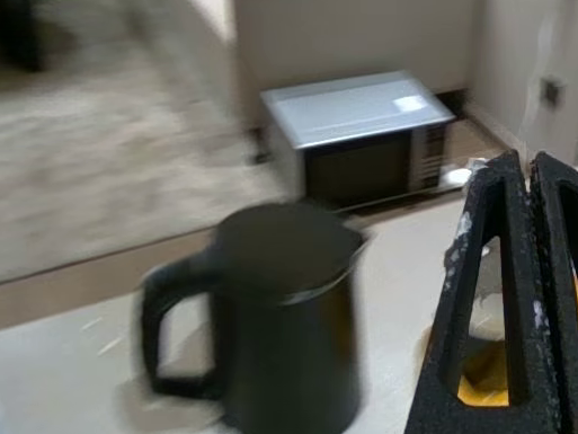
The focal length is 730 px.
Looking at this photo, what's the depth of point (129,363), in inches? 29.4 in
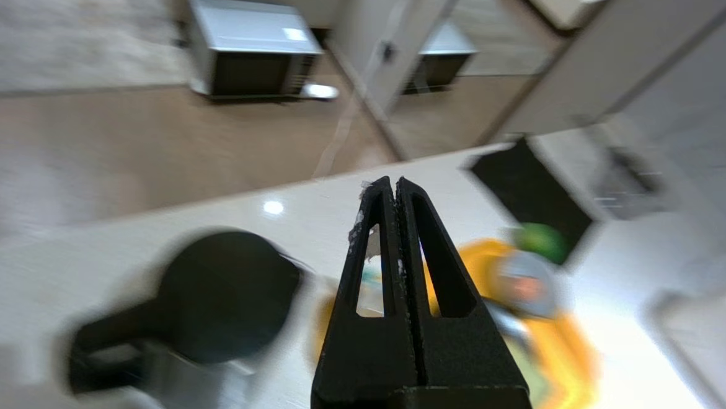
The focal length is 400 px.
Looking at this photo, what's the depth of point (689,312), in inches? 27.6 in
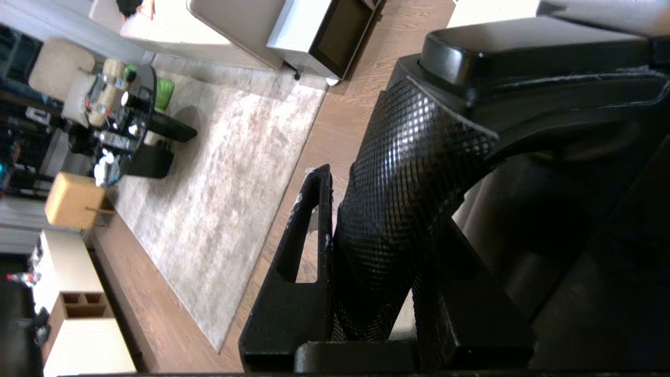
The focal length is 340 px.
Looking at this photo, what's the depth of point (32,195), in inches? 145.0 in
